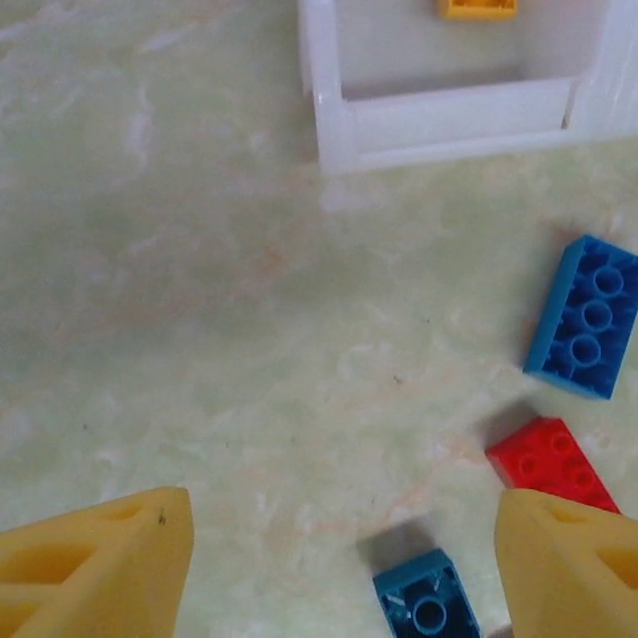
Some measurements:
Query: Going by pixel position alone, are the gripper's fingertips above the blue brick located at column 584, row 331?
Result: no
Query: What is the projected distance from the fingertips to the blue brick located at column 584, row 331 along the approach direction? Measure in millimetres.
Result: 124 mm
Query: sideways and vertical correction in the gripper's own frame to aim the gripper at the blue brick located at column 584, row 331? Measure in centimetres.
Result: right 10.2 cm / down 4.0 cm
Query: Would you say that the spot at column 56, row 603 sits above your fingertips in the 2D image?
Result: no
